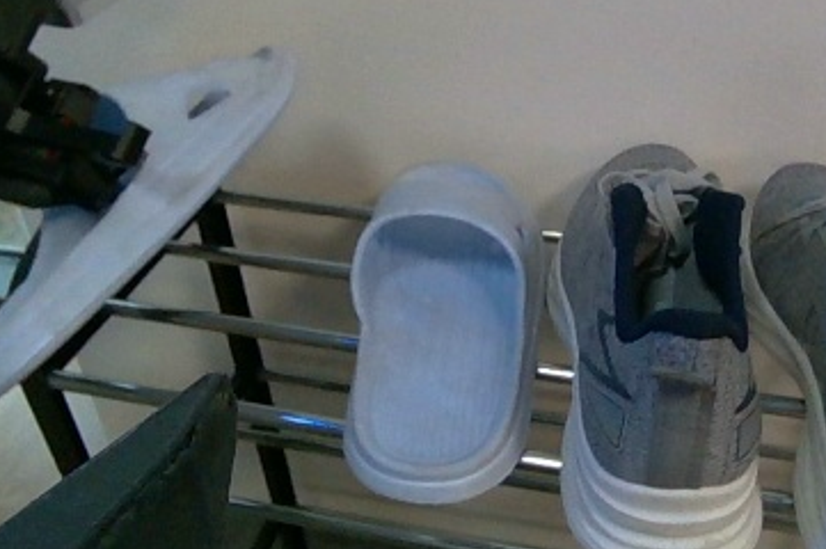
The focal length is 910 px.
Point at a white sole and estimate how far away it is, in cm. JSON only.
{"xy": [644, 529], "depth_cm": 33.9}
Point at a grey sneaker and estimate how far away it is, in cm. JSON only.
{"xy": [660, 476], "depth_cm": 33.8}
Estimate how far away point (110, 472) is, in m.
0.081
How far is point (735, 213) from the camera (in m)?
0.382
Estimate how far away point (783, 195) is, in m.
0.451
